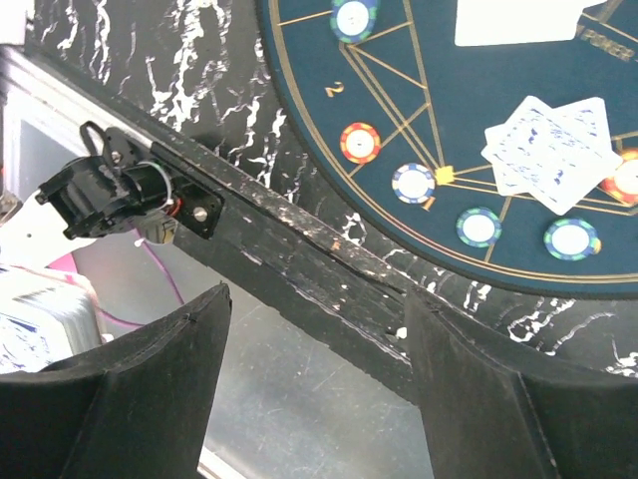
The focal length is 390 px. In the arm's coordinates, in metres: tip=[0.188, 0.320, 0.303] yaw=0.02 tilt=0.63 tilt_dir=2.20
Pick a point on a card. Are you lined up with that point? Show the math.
Card: pixel (556, 160)
Where the gripper would land if lowered straight down: (425, 173)
Offset right in the picture ≈ 0.110 m
Offset up in the picture ≈ 0.020 m
Picture right, in the arm's axes = (cos(yaw), sin(yaw)) = (cos(0.02), sin(0.02)) = (1.000, 0.020)
Picture up, in the arm's axes = (-sin(yaw), cos(yaw)) = (-0.020, 1.000)
Move = offset right × picture right + offset up × picture up = 0.110 × (1.000, 0.020) + 0.020 × (-0.020, 1.000) = (0.110, 0.022) m
Target = tip + move = (0.188, 0.320) + (0.110, 0.022) = (0.298, 0.342) m
Distance to move = √(0.110² + 0.022²) = 0.112 m
Lined up (within 0.02 m)? 0.112 ≥ 0.02, so no
